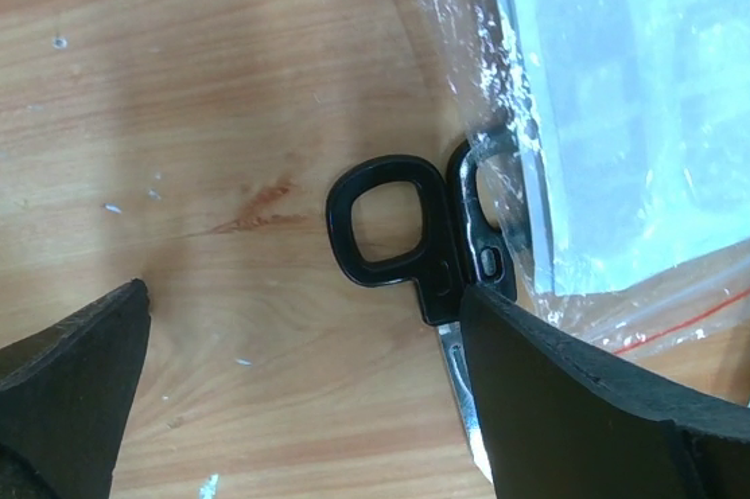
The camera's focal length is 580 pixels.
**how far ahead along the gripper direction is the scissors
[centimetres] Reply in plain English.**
The scissors: 0.8 centimeters.

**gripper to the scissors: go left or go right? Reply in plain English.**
Right, I think.

